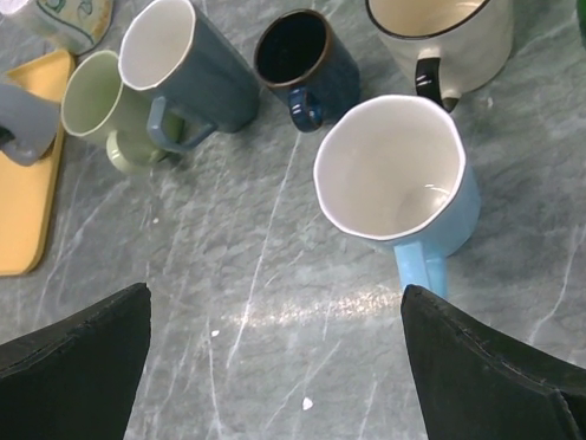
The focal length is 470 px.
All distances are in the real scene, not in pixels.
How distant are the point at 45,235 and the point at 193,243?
231mm

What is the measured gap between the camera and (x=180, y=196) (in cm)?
47.3

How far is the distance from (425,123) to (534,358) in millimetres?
194

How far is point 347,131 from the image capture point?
0.272 metres

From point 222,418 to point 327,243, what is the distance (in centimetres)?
17.2

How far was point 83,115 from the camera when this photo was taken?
46.6 cm

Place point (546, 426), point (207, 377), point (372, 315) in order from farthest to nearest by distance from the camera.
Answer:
point (207, 377)
point (372, 315)
point (546, 426)

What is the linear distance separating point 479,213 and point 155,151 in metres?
0.318

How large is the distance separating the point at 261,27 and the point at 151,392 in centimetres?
37.3

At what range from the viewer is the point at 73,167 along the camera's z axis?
57.4cm

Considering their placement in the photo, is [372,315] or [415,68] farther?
[372,315]

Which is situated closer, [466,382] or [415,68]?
[466,382]

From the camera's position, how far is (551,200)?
1.008 feet

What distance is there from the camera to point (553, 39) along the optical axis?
0.334 metres

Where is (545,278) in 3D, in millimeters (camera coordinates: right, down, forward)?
(163, 38, 297)

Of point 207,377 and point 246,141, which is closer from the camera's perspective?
point 207,377

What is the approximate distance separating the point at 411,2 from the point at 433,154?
13.0cm

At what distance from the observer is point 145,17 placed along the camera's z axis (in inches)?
15.34

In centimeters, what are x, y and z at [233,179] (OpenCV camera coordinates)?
(-5.7, -3.8, 44.5)

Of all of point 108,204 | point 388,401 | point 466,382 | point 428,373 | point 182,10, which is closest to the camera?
point 466,382

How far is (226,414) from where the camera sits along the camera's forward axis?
0.383m

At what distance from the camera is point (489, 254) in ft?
1.039

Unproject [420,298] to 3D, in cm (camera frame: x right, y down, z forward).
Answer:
(3.6, 2.2, 13.0)
